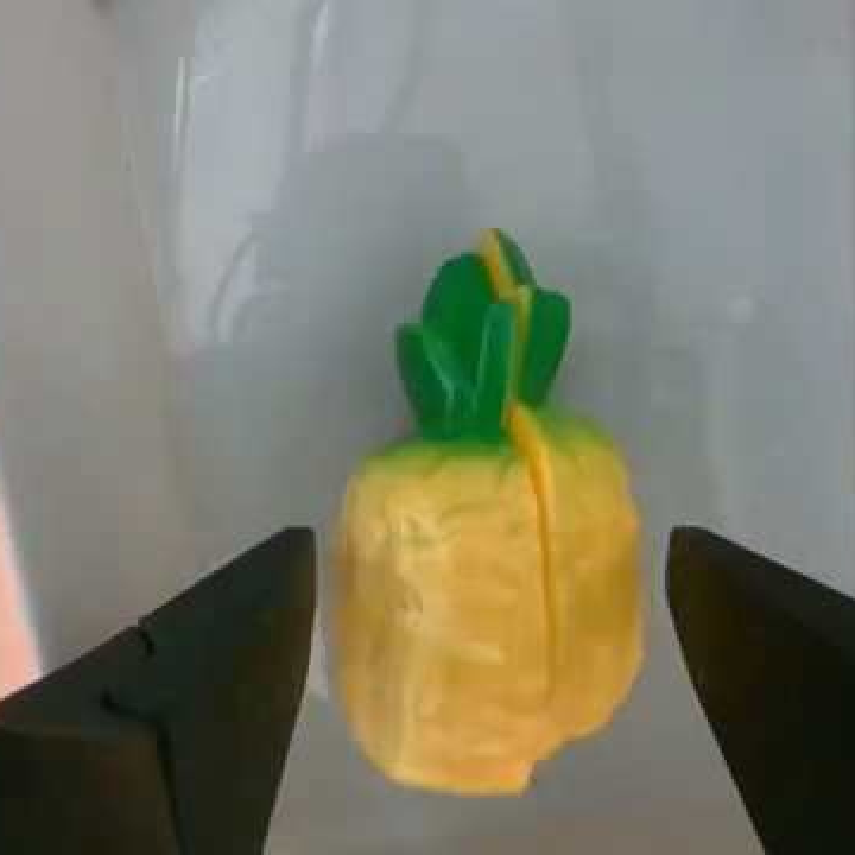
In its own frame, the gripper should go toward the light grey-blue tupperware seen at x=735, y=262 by 4.2 centimetres to the right and 3.8 centimetres up.
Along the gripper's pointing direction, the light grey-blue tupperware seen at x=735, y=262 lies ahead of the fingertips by 3.6 centimetres.
